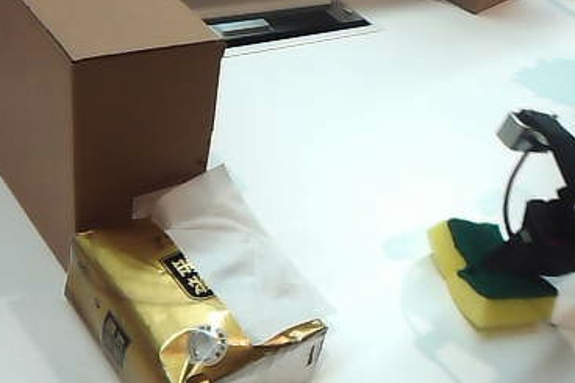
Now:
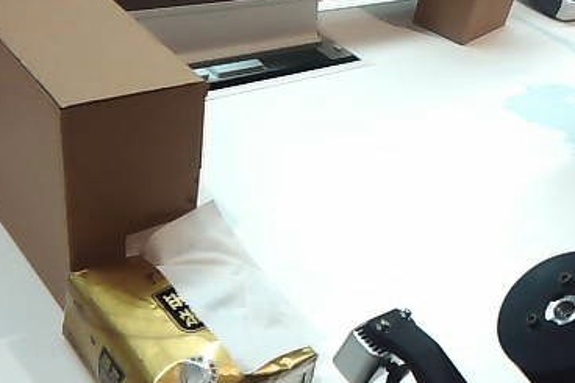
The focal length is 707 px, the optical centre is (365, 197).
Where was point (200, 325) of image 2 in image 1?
[209, 293]
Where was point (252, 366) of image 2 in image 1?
[261, 337]
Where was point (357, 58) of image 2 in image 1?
[367, 23]
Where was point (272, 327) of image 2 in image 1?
[282, 298]
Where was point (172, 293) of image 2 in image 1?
[181, 258]
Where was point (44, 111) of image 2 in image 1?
[54, 63]
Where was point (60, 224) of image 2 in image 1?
[66, 182]
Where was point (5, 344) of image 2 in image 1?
[6, 303]
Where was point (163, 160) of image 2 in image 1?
[175, 120]
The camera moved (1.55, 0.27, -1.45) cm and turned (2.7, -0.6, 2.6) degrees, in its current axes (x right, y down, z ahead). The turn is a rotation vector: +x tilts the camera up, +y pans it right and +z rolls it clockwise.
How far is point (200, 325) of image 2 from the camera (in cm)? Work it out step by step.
In image 1: (209, 293)
Lens distortion: small
With the camera's turn undone = (209, 293) rotated by (-2.7, 0.6, -2.6) degrees = (221, 334)
Parallax in x = 221 − 200 = 21 px
Pixels from centre = 221 − 365 = -144 px
Depth = (focal length × move right − pixels from centre × move ahead) / parallax = (707 × 1.55 − (-144) × (-1.45)) / 21 = (1095.85 − 208.8) / 21 = 887.05 / 21 = 42.2 cm
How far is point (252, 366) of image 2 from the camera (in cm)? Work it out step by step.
In image 1: (261, 337)
Lens distortion: small
With the camera's turn undone = (261, 337) rotated by (-2.7, 0.6, -2.6) degrees = (275, 376)
Parallax in x = 275 − 252 = 23 px
Pixels from centre = 275 − 365 = -90 px
Depth = (focal length × move right − pixels from centre × move ahead) / parallax = (707 × 1.55 − (-90) × (-1.45)) / 23 = (1095.85 − 130.5) / 23 = 965.35 / 23 = 42.0 cm
